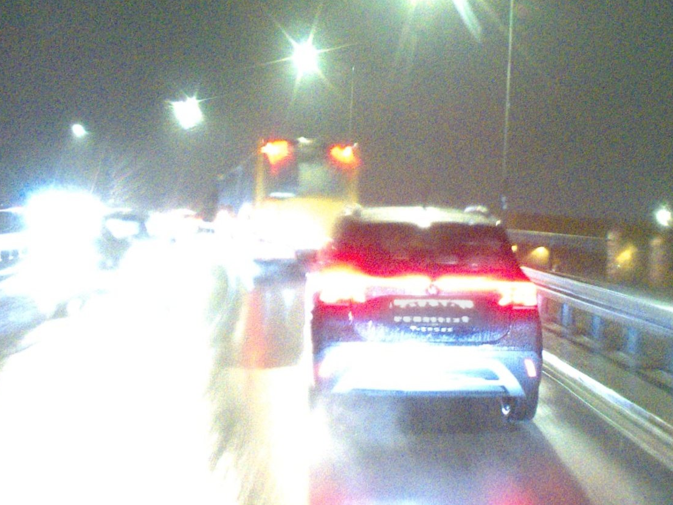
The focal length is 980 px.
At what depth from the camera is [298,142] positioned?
22.6 meters

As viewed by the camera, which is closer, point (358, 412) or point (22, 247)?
point (358, 412)

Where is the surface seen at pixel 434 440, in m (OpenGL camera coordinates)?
(0.63, -1.15, -6.31)

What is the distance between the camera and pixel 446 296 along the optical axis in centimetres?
630

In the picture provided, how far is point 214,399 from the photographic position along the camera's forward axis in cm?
792

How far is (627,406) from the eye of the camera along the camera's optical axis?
761 centimetres

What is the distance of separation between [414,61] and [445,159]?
0.66m

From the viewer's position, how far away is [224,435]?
6.72 meters

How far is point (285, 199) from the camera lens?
888 inches

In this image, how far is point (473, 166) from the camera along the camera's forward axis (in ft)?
20.7

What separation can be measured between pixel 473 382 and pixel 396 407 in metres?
0.53

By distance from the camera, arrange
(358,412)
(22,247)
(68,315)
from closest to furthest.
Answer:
1. (358,412)
2. (68,315)
3. (22,247)

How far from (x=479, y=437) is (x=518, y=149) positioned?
1808mm

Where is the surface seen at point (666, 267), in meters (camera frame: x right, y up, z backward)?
(5.63, -0.25, -16.48)

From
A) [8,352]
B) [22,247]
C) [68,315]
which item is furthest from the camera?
[22,247]

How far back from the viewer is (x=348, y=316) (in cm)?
627

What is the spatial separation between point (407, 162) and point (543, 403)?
1730 millimetres

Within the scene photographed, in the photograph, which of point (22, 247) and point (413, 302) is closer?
point (413, 302)

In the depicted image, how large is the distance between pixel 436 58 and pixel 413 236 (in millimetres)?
1130

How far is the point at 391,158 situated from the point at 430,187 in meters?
0.31

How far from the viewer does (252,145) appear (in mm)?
22609

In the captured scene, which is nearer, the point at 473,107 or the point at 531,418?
the point at 473,107

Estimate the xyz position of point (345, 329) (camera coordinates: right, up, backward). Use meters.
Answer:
(0.06, -0.47, -6.31)
